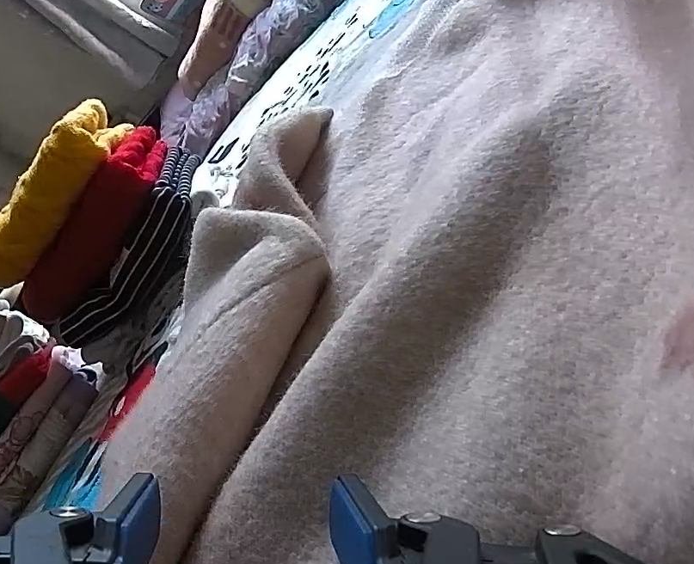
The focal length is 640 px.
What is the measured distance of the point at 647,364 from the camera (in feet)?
0.375

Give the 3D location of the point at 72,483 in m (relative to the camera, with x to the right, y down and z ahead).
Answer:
(-0.210, 0.156, 0.445)

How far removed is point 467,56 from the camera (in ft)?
0.977

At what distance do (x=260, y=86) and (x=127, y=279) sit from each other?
32.74 inches

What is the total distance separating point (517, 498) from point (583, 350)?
0.035 metres

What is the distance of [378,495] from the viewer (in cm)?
13.7

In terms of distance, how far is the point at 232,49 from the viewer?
1394mm

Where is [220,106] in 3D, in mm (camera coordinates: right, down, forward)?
(-279, -407, 1409)

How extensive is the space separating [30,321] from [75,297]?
8.9cm

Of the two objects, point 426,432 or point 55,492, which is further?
point 55,492

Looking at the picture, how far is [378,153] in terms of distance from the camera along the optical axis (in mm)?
292

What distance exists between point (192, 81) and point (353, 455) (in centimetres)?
150.3

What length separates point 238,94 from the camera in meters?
1.361

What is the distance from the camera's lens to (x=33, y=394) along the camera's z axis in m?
0.603

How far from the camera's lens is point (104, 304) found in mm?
592

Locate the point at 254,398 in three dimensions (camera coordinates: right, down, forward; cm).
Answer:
(-2.8, 3.6, 19.4)

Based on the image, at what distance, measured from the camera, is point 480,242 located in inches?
7.09

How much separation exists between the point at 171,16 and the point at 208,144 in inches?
21.84

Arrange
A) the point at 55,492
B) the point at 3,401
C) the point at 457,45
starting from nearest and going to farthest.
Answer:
the point at 457,45, the point at 55,492, the point at 3,401

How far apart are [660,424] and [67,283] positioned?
0.587 m

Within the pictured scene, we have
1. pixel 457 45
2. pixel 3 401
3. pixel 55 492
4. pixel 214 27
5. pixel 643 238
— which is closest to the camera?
pixel 643 238

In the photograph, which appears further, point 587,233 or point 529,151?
point 529,151

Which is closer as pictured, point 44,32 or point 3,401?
point 3,401
